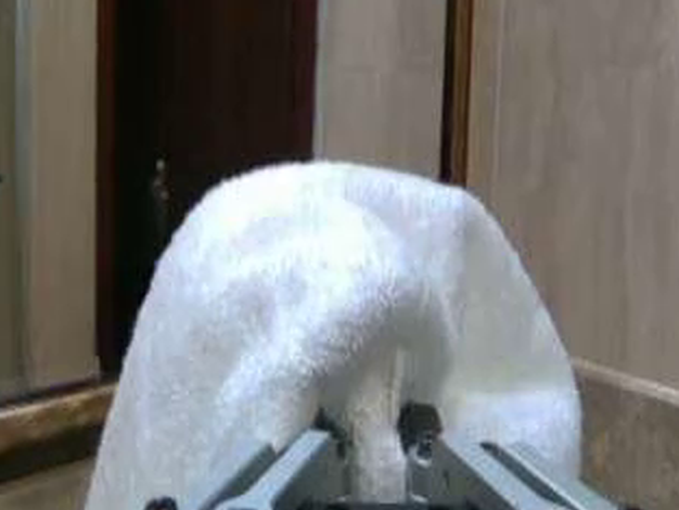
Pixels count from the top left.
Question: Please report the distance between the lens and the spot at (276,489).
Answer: 0.145 m.

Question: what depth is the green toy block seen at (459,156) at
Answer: Not in frame.

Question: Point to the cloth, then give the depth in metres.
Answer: (328,315), 0.188 m

